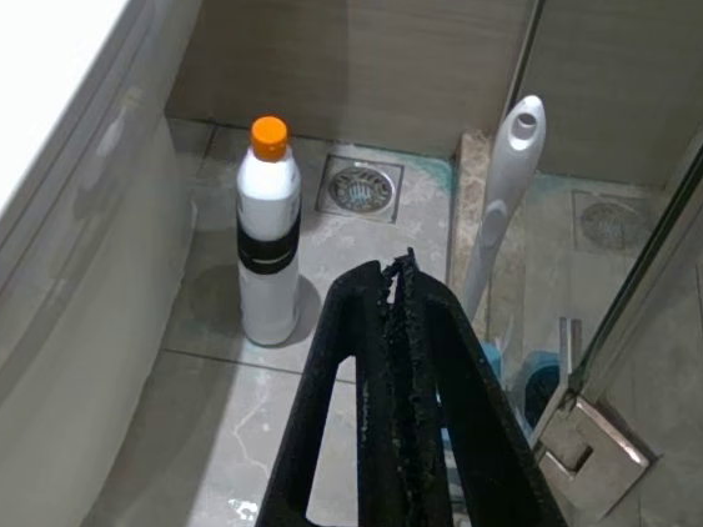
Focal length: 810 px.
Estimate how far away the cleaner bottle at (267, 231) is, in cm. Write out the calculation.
Real size ~ 5.9 cm
Opposite edges: (236, 232), (299, 231)
Size in pixels = sqrt((299 - 236)**2 + (232 - 231)**2) = 63 px
Distance = focal length * real size / size in pixels = 810 * 5.9 / 63 = 75.9 cm
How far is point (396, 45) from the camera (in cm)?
94.2
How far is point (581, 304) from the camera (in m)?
0.525
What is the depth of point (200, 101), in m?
1.065
